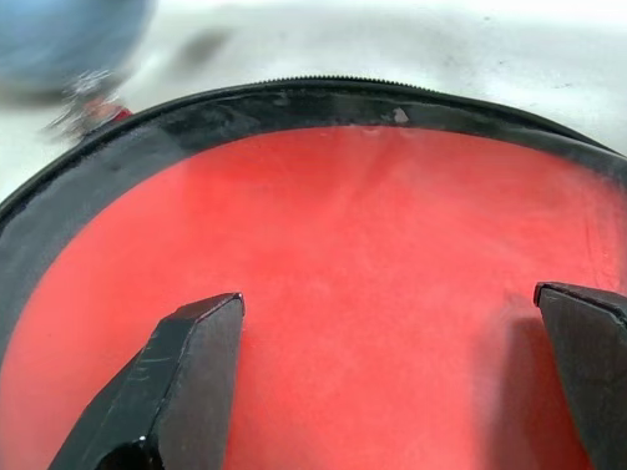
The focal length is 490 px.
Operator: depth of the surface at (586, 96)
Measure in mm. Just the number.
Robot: 194
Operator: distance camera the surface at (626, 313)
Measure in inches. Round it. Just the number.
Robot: 3
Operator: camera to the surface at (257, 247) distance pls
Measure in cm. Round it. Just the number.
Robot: 13
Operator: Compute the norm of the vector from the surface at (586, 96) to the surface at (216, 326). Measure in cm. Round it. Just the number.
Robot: 18
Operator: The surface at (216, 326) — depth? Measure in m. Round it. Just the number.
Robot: 0.09
